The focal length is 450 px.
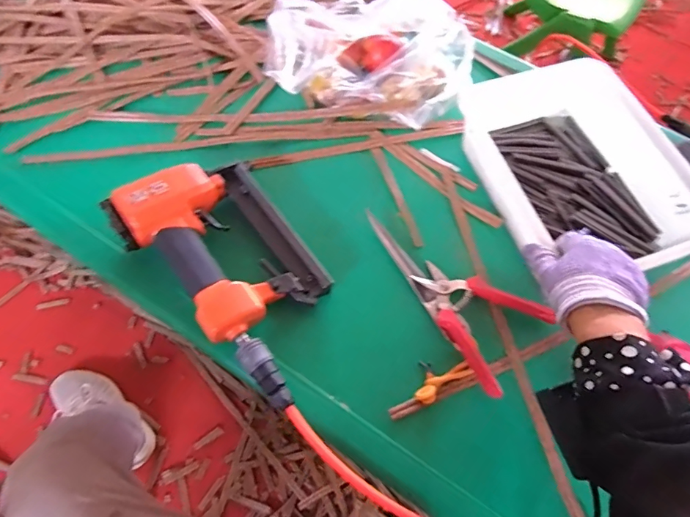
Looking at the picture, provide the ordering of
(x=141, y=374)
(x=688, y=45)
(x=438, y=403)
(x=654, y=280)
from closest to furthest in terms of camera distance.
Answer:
(x=438, y=403) < (x=654, y=280) < (x=141, y=374) < (x=688, y=45)

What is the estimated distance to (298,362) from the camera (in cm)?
47.1

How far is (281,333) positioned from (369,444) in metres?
0.148

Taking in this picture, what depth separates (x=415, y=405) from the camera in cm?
43.1

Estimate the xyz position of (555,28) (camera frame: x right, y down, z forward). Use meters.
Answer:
(0.504, -0.552, 1.056)

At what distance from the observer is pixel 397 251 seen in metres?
0.505

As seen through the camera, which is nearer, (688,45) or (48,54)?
(48,54)

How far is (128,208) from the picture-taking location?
447 mm

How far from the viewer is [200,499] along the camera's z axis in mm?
799

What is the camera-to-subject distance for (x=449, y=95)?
0.524m

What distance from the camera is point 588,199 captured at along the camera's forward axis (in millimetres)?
536

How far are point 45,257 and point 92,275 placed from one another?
11.6 cm

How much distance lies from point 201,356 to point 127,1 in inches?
24.46

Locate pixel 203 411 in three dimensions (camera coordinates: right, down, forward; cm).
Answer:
(-27.3, 29.5, 86.8)

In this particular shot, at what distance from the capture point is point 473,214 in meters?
0.522

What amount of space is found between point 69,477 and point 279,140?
0.430 meters

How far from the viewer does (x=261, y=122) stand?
57.0cm

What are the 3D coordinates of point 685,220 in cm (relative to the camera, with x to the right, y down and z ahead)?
(37.8, -4.2, 48.6)

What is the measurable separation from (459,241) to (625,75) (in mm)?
1205

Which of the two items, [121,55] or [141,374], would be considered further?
[141,374]

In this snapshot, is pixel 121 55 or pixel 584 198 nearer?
pixel 584 198

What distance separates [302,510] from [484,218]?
60.1cm

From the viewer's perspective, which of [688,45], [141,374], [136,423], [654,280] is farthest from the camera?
[688,45]
